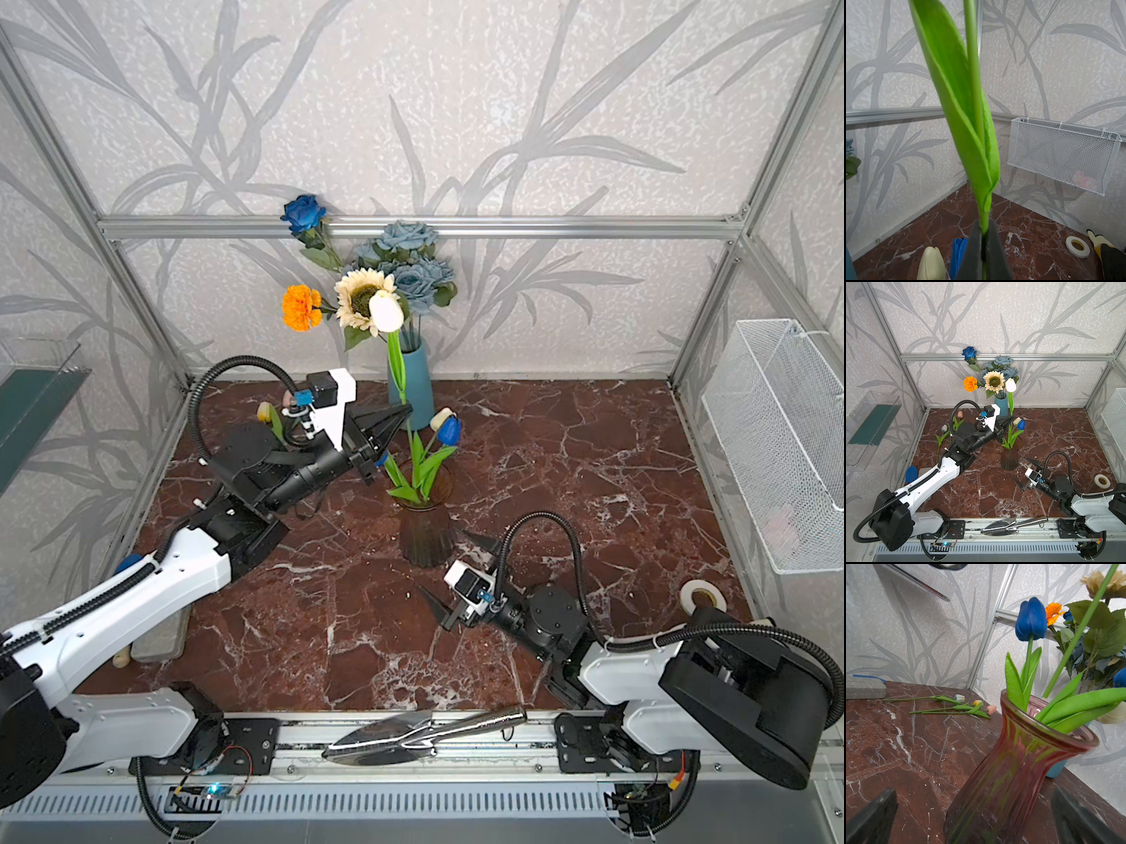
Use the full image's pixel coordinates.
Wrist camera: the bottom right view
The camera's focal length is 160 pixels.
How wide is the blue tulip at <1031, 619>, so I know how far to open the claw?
Width-wise, the blue tulip at <1031, 619> comes in at 3.3 cm.
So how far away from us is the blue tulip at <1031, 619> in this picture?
The estimated depth of the blue tulip at <1031, 619> from the camera is 17.9 cm.
